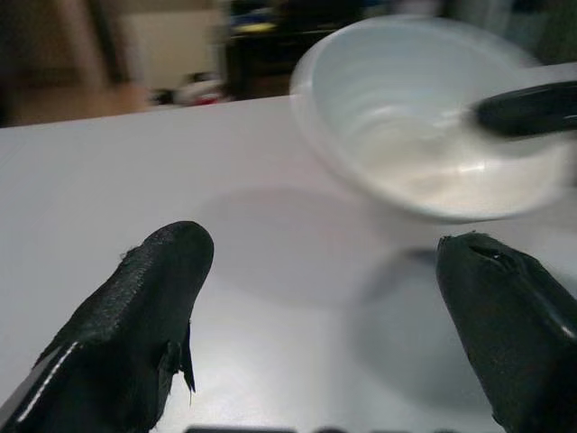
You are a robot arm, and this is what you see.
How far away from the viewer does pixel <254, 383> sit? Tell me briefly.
Maybe 19.8 centimetres.
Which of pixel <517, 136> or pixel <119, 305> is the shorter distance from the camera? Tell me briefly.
Pixel <119, 305>, it seems.
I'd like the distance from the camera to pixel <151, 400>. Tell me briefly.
Depth: 7.0 centimetres.
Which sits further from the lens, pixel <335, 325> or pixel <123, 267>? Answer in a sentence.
Pixel <335, 325> is deeper.
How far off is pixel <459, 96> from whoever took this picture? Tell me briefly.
Depth: 25.6 centimetres.
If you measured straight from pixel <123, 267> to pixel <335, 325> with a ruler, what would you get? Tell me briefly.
Looks like 17.6 centimetres.
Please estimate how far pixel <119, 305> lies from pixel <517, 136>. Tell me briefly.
About 24.3 centimetres, straight-line.
